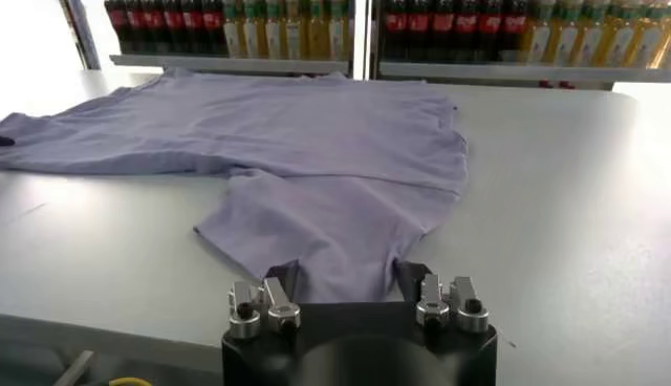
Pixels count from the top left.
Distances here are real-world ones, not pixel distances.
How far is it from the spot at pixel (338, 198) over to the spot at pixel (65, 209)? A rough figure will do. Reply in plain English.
Somewhere around 25cm.
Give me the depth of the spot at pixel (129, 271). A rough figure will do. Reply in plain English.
25cm from the camera.
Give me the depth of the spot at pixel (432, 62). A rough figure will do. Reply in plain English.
The depth is 112cm.
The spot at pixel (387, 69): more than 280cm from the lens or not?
no
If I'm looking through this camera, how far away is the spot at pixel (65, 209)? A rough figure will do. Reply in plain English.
32cm or so.
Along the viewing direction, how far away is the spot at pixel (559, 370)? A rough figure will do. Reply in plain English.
It's 19cm away.
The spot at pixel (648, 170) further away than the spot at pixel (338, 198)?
yes
